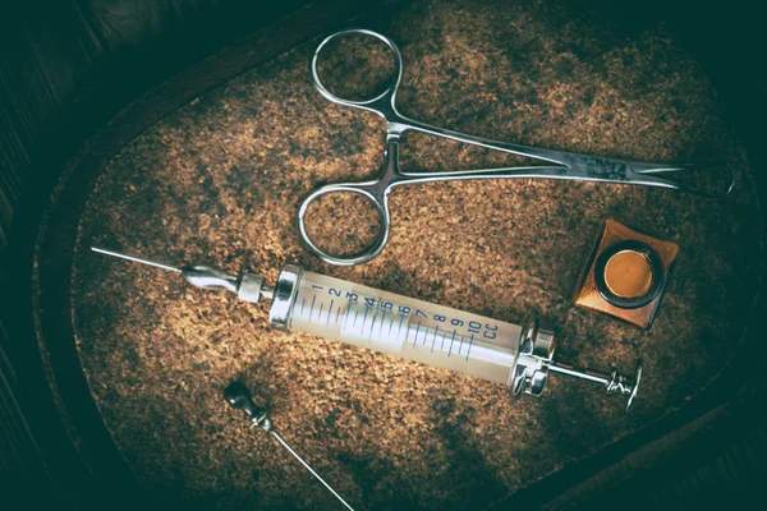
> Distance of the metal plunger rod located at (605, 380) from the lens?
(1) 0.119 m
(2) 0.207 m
2
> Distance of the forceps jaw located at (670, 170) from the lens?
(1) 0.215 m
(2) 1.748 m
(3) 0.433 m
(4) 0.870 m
1
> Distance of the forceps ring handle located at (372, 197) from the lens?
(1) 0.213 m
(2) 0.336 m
1
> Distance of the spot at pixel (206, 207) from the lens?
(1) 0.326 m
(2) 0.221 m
2
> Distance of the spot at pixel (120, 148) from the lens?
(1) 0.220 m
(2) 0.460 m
1
